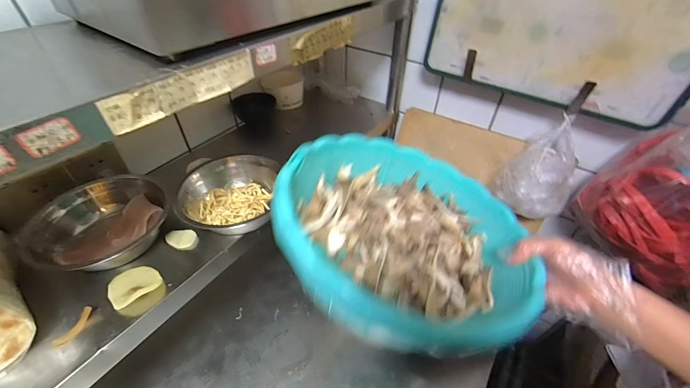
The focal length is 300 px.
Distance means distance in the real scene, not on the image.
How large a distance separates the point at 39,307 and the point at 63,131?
33.0cm

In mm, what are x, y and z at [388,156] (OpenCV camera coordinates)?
(71, -61, 490)

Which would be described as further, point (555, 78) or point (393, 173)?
point (555, 78)

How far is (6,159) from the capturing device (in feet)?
0.771

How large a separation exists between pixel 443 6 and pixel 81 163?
789 millimetres

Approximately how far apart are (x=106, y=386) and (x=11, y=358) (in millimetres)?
307

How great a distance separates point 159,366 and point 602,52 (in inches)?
42.27

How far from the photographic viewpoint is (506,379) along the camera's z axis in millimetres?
934

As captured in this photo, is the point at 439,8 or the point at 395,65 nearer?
the point at 439,8

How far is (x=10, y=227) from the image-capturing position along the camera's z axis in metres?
0.494

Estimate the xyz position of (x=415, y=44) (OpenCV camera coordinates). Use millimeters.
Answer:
(176, -376, 751)

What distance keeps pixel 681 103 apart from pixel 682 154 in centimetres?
12.1

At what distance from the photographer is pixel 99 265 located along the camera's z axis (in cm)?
43.9

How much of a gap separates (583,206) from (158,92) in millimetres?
792

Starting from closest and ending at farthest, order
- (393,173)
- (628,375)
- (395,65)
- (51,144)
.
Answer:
(51,144) < (393,173) < (628,375) < (395,65)

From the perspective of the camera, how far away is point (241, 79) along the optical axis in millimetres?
377

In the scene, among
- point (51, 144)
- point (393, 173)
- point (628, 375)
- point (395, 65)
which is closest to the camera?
point (51, 144)

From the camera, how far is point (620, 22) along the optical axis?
512mm

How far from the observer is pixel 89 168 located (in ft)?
1.851

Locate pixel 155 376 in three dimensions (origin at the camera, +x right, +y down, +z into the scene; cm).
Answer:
(-39.6, 38.3, 62.7)

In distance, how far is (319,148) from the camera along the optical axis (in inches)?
16.09

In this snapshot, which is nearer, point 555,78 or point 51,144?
point 51,144

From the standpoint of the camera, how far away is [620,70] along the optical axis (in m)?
0.548
